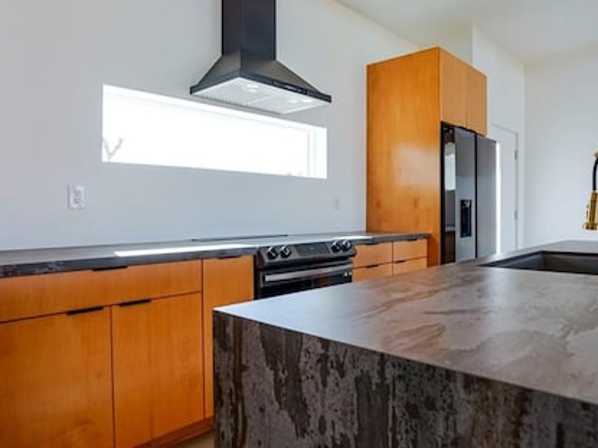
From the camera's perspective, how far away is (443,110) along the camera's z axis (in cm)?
352

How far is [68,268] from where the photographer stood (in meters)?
1.69

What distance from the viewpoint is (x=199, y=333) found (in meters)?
2.09

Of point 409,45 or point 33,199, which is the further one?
point 409,45

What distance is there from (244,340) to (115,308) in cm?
122

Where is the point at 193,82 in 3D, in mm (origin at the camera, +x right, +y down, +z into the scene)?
(-632, -858, 2723)

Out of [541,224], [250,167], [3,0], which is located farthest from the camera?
[541,224]

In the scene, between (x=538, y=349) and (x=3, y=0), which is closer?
(x=538, y=349)

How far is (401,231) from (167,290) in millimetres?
2310

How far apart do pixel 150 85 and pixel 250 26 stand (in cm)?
72

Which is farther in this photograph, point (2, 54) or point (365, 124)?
point (365, 124)

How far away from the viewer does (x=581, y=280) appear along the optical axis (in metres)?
1.15

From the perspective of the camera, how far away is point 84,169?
2.29 metres

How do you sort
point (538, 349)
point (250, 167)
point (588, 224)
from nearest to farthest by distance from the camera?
1. point (538, 349)
2. point (588, 224)
3. point (250, 167)

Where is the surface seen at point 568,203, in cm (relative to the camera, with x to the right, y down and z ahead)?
(319, -24, 519)

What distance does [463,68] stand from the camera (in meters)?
3.80

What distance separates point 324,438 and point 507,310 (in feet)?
1.38

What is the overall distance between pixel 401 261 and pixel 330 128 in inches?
48.4

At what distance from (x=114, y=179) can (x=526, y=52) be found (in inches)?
191

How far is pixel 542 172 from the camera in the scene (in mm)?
5377

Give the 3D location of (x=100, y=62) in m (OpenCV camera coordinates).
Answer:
(-1.02, -0.84, 2.34)

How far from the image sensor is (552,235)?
532cm

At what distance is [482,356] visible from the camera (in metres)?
0.58
